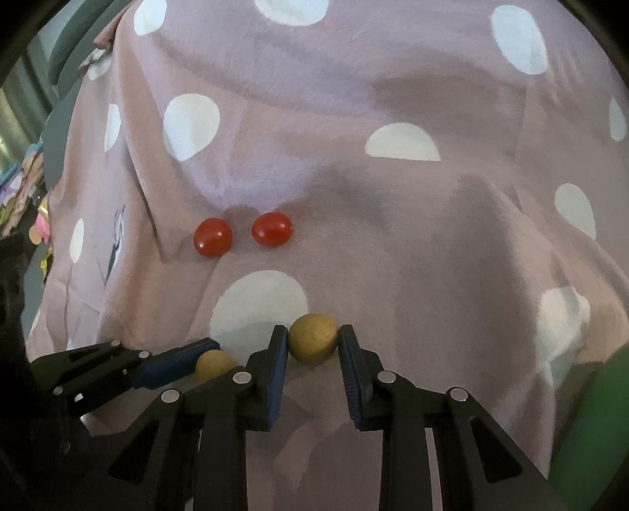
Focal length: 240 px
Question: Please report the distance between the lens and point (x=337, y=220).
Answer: Around 6.6 inches

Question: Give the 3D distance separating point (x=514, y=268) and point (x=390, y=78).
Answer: Around 6.6 inches

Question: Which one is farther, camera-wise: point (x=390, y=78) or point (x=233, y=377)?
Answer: Point (x=390, y=78)

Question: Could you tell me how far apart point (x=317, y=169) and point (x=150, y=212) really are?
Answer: Around 6.1 inches

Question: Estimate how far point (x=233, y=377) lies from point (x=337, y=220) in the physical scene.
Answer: Around 4.9 inches

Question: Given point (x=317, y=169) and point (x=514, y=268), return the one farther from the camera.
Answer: Point (x=317, y=169)

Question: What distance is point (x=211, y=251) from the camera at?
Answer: Around 6.9 inches

